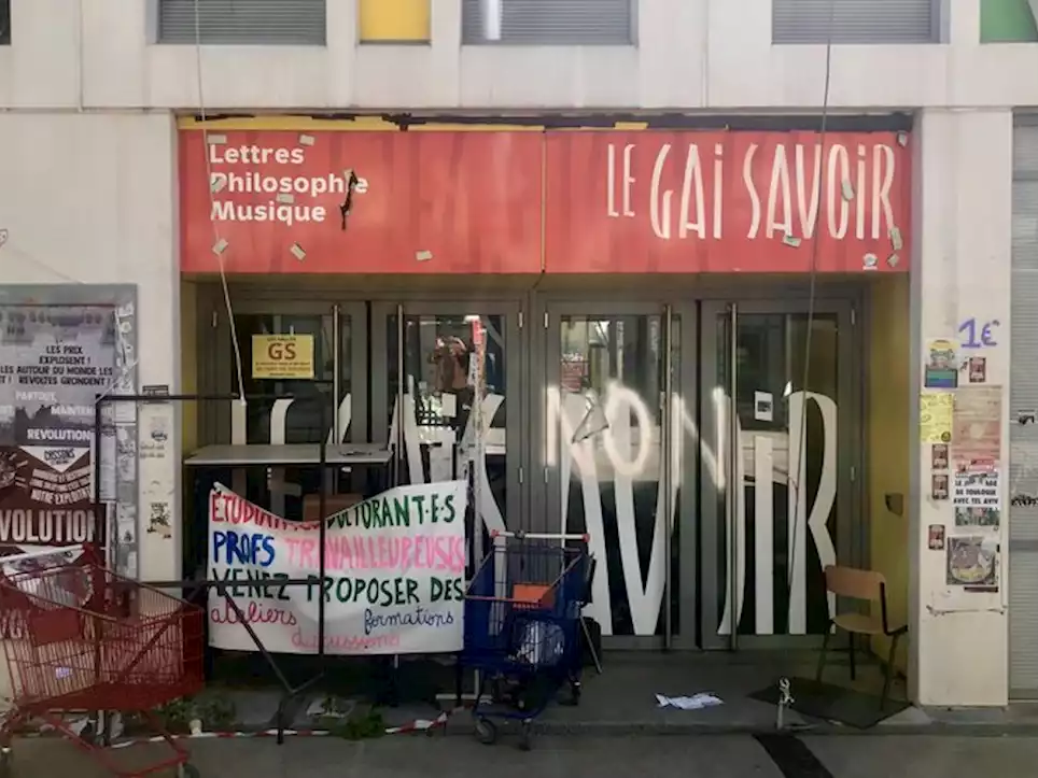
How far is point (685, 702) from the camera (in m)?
6.305
